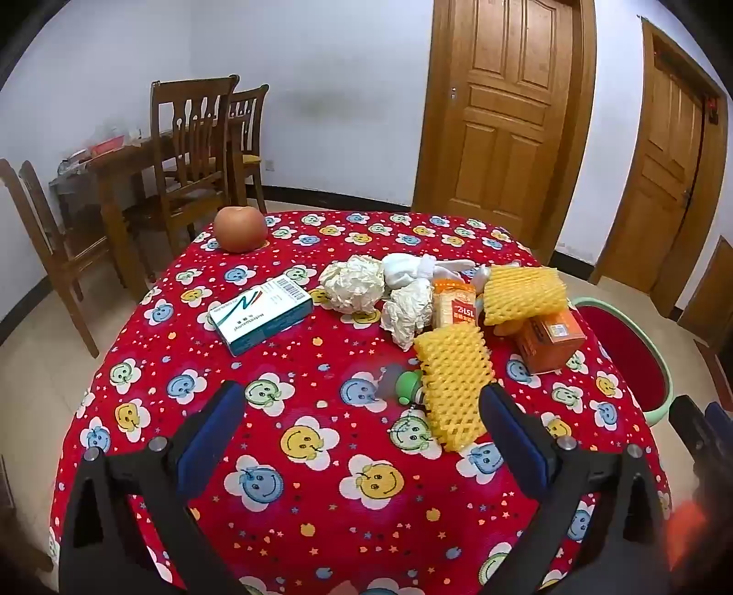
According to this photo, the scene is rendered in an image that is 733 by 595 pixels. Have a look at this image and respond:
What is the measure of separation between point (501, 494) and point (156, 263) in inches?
72.60

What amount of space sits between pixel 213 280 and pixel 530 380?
0.35m

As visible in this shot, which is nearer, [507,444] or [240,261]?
[507,444]

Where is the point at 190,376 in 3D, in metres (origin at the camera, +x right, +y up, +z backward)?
(-0.144, -0.061, -0.197)

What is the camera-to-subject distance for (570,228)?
1.36 m

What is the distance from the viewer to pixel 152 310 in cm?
24.9

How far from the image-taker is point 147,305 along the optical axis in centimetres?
25.2

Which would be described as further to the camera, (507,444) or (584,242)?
(584,242)

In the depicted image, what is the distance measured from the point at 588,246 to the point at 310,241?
6.026 ft

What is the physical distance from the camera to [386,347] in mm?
238

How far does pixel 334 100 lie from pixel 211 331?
5.865 feet

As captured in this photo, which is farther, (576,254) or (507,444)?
(576,254)

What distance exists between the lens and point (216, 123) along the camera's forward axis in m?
0.87

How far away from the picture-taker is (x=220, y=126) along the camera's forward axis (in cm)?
88.2

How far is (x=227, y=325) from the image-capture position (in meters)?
0.22

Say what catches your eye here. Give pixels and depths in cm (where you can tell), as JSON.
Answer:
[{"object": "yellow foam net", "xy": [454, 385]}, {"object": "red tablecloth", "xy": [321, 504], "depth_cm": 13.4}]

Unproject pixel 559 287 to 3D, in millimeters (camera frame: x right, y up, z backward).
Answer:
(176, 14, -208)

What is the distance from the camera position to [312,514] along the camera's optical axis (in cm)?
12.8
